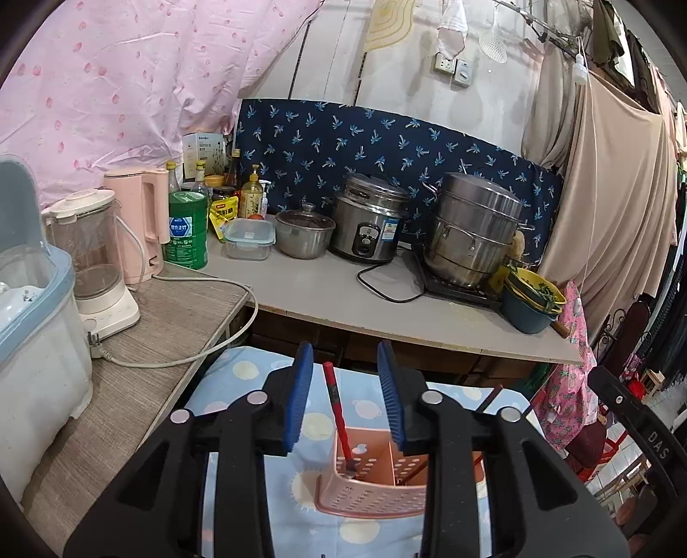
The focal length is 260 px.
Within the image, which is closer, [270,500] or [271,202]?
[270,500]

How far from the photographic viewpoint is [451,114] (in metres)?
0.914

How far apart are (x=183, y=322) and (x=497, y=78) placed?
145.5 cm

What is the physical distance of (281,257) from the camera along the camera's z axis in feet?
2.515

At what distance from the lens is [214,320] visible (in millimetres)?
430

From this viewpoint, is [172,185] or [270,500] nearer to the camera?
[270,500]

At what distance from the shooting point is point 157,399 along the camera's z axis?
261mm

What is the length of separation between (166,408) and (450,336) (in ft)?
1.959

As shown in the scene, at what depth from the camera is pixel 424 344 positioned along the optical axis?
56.9cm

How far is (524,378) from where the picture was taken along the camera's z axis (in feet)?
2.537

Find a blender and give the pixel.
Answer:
(94, 265)

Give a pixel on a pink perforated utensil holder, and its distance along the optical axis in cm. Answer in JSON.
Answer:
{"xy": [373, 489], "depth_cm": 17.9}

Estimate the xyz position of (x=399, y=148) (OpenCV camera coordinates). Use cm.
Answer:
(20.8, -49.5, 90.7)

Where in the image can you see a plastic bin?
(34,326)

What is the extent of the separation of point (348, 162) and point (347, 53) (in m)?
0.530

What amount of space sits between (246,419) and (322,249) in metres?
0.758

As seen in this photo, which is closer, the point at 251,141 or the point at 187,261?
the point at 187,261

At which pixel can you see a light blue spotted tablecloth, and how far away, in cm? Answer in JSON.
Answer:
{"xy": [240, 386], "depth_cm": 39.3}

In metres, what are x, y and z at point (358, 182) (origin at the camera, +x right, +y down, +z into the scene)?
(0.043, -0.287, 0.756)

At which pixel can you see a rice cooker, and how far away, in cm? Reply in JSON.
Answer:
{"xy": [369, 227], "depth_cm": 77.7}

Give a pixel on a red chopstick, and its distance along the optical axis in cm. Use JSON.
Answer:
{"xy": [337, 412], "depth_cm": 21.5}

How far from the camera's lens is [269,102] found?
86.0 centimetres

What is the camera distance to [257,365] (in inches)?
17.62
